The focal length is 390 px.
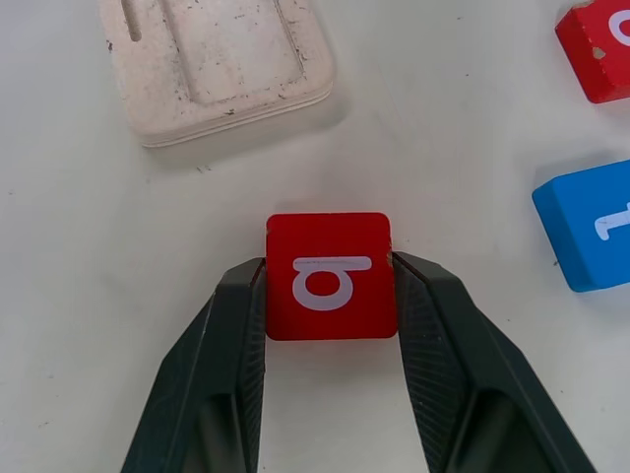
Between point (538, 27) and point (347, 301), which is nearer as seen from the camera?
point (347, 301)

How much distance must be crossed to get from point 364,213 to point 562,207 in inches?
2.21

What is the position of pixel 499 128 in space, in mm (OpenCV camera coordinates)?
(61, -35, 124)

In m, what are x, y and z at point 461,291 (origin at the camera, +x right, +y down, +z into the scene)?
(0.029, 0.011, 0.074)

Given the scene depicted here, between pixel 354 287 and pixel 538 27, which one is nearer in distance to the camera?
pixel 354 287

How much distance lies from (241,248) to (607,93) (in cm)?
12.2

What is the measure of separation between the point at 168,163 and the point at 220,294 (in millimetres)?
57

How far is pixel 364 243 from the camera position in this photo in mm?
98

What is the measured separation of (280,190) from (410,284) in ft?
0.161

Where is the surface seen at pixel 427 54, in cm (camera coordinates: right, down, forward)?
(3.9, -6.0, 12.8)

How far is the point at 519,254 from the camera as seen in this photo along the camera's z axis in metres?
0.114

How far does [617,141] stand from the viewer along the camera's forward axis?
12.4 centimetres

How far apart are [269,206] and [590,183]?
91 mm

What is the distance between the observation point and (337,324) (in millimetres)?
93

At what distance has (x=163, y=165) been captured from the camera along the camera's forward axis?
4.51 inches

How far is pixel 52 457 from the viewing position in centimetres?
10.2

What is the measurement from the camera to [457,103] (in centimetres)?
12.5

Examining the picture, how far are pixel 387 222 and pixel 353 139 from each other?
0.101 ft

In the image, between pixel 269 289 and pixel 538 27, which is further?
pixel 538 27

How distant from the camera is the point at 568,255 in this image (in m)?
0.108

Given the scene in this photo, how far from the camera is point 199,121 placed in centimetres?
10.6
